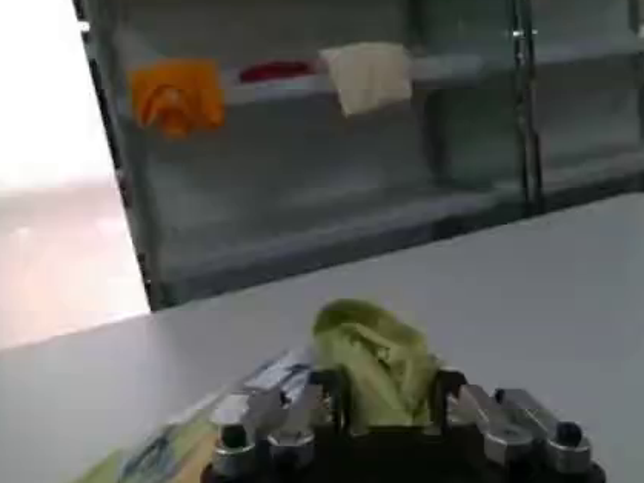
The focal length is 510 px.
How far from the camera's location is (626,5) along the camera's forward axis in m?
1.807

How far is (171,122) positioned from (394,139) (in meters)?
0.784

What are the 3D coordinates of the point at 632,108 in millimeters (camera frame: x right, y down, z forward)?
(1218, -522, 1915)

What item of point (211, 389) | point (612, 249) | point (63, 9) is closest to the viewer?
point (211, 389)

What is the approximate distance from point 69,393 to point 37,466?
0.109 meters

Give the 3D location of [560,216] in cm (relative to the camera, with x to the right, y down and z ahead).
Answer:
(37.1, -3.9, 76.5)

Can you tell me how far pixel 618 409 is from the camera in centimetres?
28.8

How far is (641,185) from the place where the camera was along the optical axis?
6.326ft

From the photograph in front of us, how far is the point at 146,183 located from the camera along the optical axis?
146.0 centimetres

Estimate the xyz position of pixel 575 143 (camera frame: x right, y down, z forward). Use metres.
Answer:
(0.960, -0.369, 1.863)

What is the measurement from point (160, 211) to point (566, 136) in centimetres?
145.0

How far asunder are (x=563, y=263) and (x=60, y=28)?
155.1cm

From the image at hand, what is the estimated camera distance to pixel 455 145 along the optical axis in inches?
63.85

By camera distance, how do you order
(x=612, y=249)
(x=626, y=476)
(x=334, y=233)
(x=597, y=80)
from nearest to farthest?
(x=626, y=476) → (x=612, y=249) → (x=334, y=233) → (x=597, y=80)

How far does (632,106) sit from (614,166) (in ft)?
1.961

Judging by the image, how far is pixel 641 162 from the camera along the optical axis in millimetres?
1535

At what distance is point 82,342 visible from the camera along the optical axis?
1.877 ft

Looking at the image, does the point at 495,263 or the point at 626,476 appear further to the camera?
the point at 495,263

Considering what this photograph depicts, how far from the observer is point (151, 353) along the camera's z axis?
19.89 inches

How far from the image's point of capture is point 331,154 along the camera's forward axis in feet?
5.245

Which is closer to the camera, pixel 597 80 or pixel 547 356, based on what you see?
pixel 547 356

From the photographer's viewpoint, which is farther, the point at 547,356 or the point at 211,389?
the point at 211,389

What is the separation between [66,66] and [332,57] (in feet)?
2.801
